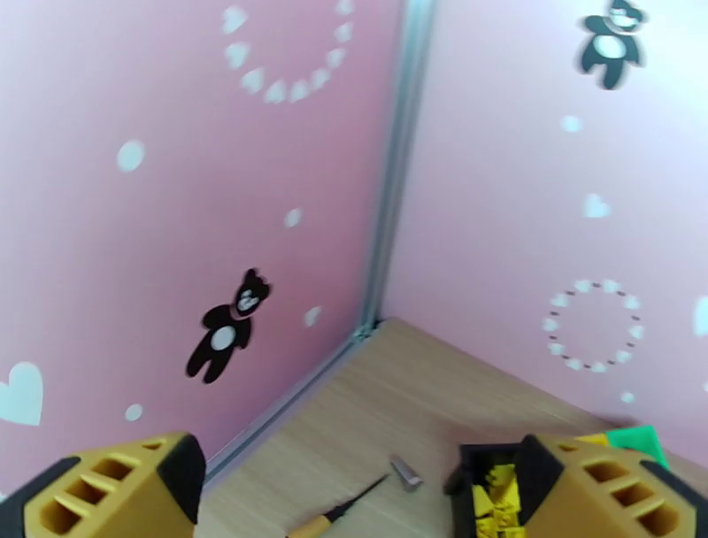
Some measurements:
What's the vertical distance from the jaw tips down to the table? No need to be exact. 364 millimetres
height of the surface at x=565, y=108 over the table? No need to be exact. 439 millimetres
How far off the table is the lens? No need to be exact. 454 millimetres
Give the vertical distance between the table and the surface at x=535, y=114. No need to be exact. 416 millimetres
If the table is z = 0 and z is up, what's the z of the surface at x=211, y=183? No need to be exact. 330 millimetres
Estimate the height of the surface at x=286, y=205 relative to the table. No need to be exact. 276 millimetres
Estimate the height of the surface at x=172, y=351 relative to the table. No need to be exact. 179 millimetres
